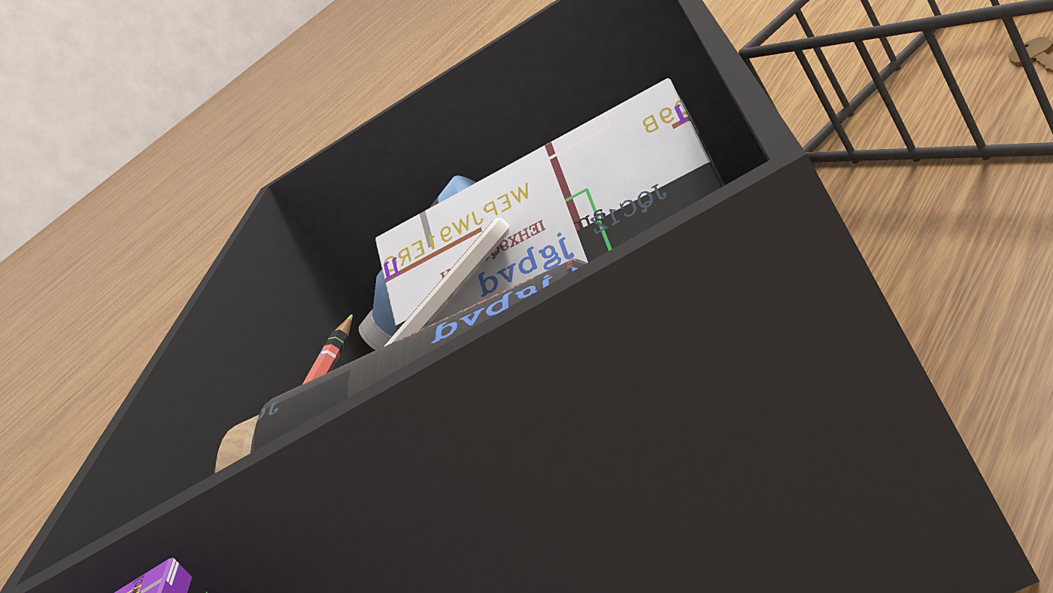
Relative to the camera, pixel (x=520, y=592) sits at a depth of 0.355m.
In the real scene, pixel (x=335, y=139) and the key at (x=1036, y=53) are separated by 1.265m, point to point.
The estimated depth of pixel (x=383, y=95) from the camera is 1.816m.
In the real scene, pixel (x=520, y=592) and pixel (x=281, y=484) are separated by 0.085m, point to point.
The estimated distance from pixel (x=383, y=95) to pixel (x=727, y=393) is 1.566m.
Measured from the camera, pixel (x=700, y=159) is 0.482m away.
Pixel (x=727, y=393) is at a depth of 0.321m.
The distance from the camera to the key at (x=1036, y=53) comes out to 0.633m.
